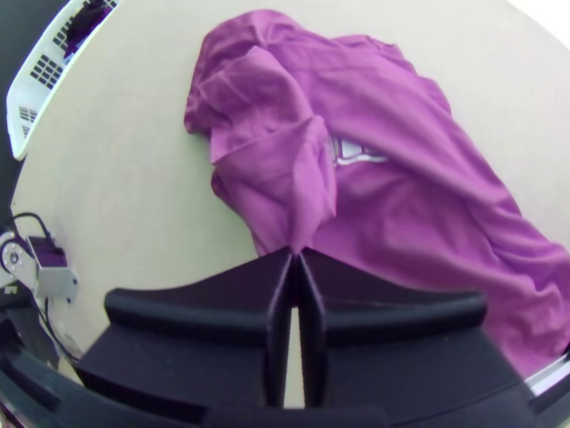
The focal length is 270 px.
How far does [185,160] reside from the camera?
258mm

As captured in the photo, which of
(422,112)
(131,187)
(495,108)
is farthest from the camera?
(131,187)

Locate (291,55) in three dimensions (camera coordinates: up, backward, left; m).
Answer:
(0.126, -0.191, -0.004)

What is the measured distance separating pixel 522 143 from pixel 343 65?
202mm

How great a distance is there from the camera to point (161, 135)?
267 millimetres

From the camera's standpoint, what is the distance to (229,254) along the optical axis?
241 millimetres

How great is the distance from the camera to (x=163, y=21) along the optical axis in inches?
11.48

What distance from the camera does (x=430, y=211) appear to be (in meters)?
0.175

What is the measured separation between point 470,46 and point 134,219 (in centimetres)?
42.1

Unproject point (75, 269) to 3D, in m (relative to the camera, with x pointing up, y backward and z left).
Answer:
(-0.086, -0.286, 0.286)

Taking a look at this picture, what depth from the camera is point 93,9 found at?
0.463 meters

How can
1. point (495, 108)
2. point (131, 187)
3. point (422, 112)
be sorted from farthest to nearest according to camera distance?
point (131, 187)
point (495, 108)
point (422, 112)

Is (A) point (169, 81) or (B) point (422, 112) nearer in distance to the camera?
(B) point (422, 112)

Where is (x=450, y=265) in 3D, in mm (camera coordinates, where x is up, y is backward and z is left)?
(-40, -168, -118)

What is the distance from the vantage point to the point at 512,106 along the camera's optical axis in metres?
0.192

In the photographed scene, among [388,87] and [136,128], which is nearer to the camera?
[388,87]

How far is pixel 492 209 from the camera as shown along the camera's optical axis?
0.156 m

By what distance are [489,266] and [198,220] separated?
0.841 feet

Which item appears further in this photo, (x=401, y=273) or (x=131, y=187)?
(x=131, y=187)

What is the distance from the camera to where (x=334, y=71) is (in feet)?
0.603

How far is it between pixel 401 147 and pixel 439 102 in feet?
0.226

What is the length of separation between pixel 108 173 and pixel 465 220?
14.61 inches

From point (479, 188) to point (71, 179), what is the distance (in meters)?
0.468
